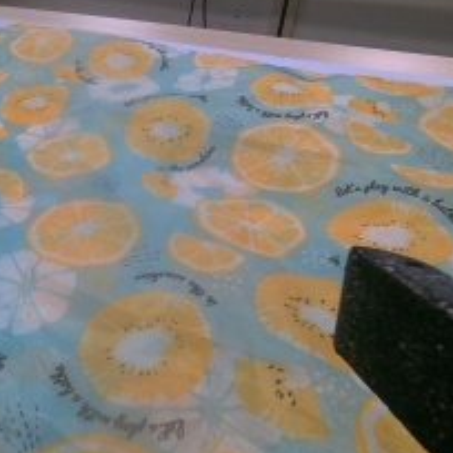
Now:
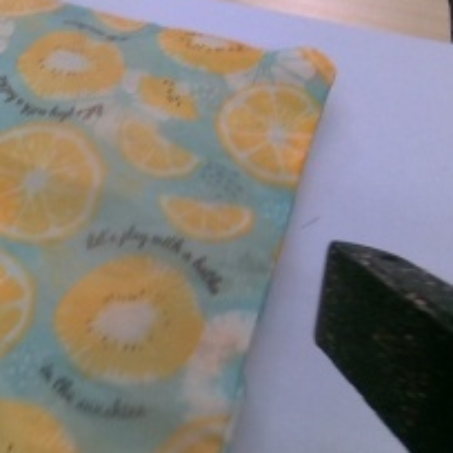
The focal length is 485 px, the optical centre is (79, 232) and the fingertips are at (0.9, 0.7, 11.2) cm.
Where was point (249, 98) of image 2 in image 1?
[442, 111]
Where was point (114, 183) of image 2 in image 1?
[349, 156]
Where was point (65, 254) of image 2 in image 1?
[319, 199]
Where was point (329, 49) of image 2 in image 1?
out of view
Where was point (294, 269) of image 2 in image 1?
out of view
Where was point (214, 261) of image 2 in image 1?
[450, 201]
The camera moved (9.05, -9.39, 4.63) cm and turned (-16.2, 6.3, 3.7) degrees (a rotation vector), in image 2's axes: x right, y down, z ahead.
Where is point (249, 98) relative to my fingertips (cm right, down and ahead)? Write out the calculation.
In image 1: (442, 111)
Lens distortion: small
Corrected for the turn = (442, 111) rotated by (16.2, -6.3, -3.7) degrees = (389, -58)
Disparity in y = -58 - 98 = -156 px
Pixels from centre = -58 - 232 = -290 px
Depth = (focal length * move down - pixels from centre * move ahead) / disparity = (485 * (-9.39) - (-290) * 4.63) / (-156) = (-4554.15 - (-1342.7)) / (-156) = -3211.45 / (-156) = 20.6 cm
Right of the camera = (x - centre x) * depth / focal length = (249 - 79) * 20.6 / 485 = 7.2 cm
Down from the camera = (y - centre y) * depth / focal length = (98 - 232) * 20.6 / 485 = -5.7 cm
From the fingertips = (right, down, depth) - fingertips = (7.2, -5.7, 20.6) - (0.9, 0.7, 11.2) = (6.3, -6.4, 9.4) cm
Between the fingers? no
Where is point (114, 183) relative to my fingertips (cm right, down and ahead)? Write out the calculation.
In image 1: (349, 156)
Lens distortion: small
Corrected for the turn = (349, 156) rotated by (16.2, -6.3, -3.7) degrees = (294, -4)
Disparity in y = -4 - 183 = -187 px
Pixels from centre = -4 - 232 = -236 px
Depth = (focal length * move down - pixels from centre * move ahead) / disparity = (485 * (-9.39) - (-236) * 4.63) / (-187) = (-4554.15 - (-1092.68)) / (-187) = -3461.47 / (-187) = 18.5 cm
Right of the camera = (x - centre x) * depth / focal length = (114 - 79) * 18.5 / 485 = 1.3 cm
Down from the camera = (y - centre y) * depth / focal length = (183 - 232) * 18.5 / 485 = -1.9 cm
From the fingertips = (right, down, depth) - fingertips = (1.3, -1.9, 18.5) - (0.9, 0.7, 11.2) = (0.4, -2.6, 7.3) cm
Between the fingers? no
